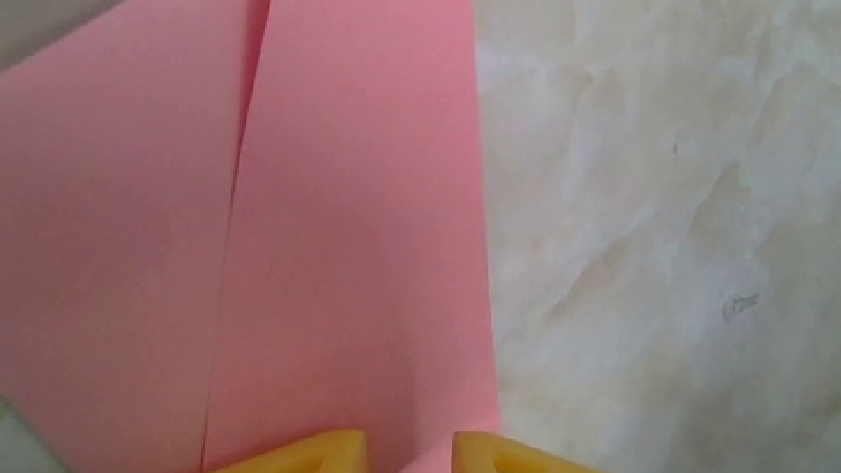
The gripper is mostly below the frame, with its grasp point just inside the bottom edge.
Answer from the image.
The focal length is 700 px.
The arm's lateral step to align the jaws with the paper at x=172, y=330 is 3 centimeters left.
